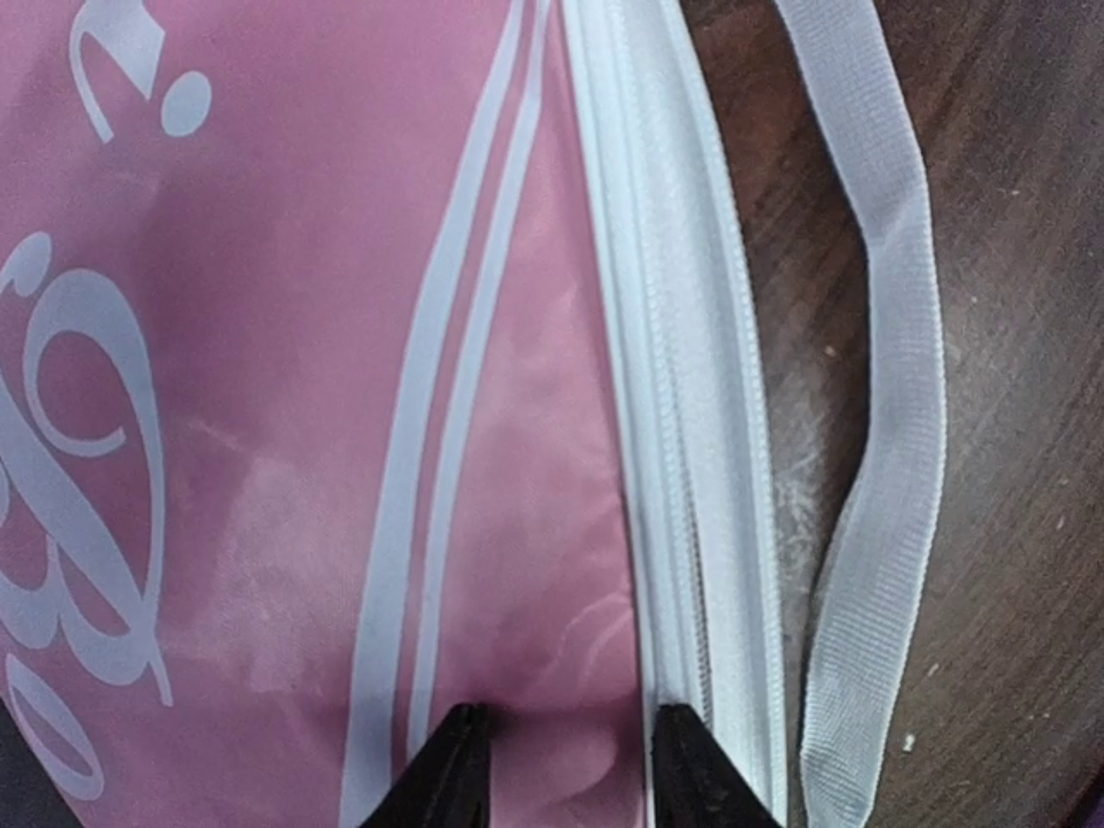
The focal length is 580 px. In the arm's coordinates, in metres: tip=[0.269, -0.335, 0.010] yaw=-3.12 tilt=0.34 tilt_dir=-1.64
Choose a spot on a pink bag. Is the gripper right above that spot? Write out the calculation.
Pink bag: pixel (376, 323)
Going straight down, the gripper lands at: (572, 732)
Error right in the image ≈ -0.030 m
Error up in the image ≈ 0.070 m
Image right, in the arm's axes = (cos(yaw), sin(yaw)) = (cos(-3.12), sin(-3.12)) = (-1.000, -0.022)
Image up, in the arm's axes = (-sin(yaw), cos(yaw)) = (0.022, -1.000)
Move = error right × image right + error up × image up = -0.030 × (-1.000, -0.022) + 0.070 × (0.022, -1.000) = (0.032, -0.069) m
Target = tip + move = (0.269, -0.335) + (0.032, -0.069) = (0.301, -0.404) m
Distance to move = √(0.032² + (-0.069)²) = 0.076 m
Lined up (within 0.02 m)? 0.076 ≥ 0.02, so no
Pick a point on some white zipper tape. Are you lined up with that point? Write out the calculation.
White zipper tape: pixel (887, 525)
Going straight down, the gripper lands at: (572, 732)
Error right in the image ≈ 0.055 m
Error up in the image ≈ 0.037 m
Image right, in the arm's axes = (cos(yaw), sin(yaw)) = (cos(-3.12), sin(-3.12)) = (-1.000, -0.022)
Image up, in the arm's axes = (-sin(yaw), cos(yaw)) = (0.022, -1.000)
Move = error right × image right + error up × image up = 0.055 × (-1.000, -0.022) + 0.037 × (0.022, -1.000) = (-0.054, -0.038) m
Target = tip + move = (0.269, -0.335) + (-0.054, -0.038) = (0.215, -0.373) m
Distance to move = √((-0.054)² + (-0.038)²) = 0.066 m
Lined up (within 0.02 m)? 0.066 ≥ 0.02, so no
